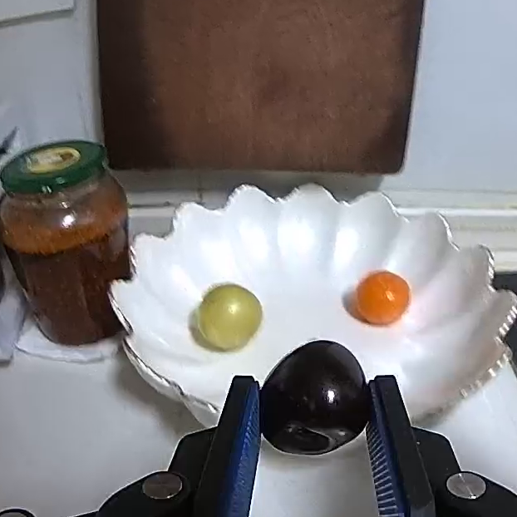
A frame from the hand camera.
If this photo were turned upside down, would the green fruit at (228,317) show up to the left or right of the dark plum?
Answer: Right
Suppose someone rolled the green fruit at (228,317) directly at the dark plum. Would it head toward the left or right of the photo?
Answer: Right
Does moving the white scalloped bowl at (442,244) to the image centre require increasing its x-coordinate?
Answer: No
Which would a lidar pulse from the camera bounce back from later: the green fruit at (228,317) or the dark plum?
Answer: The green fruit
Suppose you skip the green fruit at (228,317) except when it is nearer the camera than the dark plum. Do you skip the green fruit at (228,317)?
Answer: Yes
